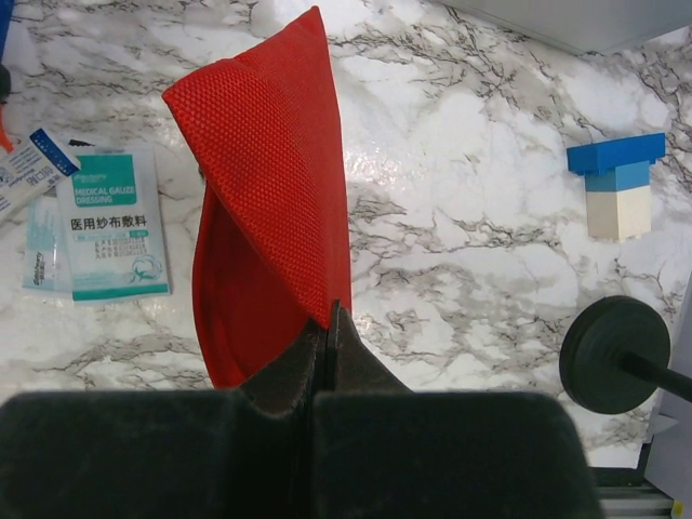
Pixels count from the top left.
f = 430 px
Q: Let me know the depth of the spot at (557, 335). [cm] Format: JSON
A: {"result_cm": 37}
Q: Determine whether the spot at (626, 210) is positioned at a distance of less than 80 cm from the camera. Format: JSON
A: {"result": true}
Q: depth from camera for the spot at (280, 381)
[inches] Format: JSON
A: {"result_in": 3}
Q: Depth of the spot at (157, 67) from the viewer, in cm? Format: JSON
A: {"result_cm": 27}
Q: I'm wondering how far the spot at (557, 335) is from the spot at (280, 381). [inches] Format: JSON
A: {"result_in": 14}
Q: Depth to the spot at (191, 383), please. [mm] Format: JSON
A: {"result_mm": 304}
